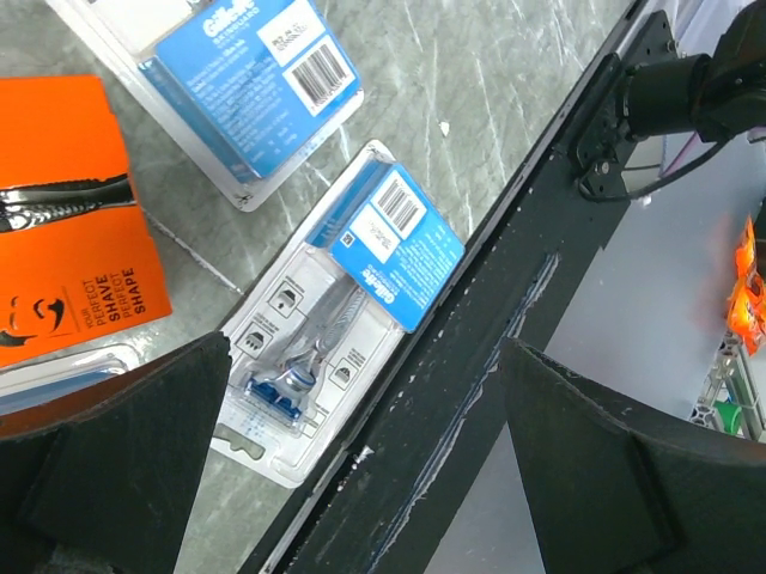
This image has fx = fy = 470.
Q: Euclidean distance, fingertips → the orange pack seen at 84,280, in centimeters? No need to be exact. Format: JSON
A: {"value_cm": 12}
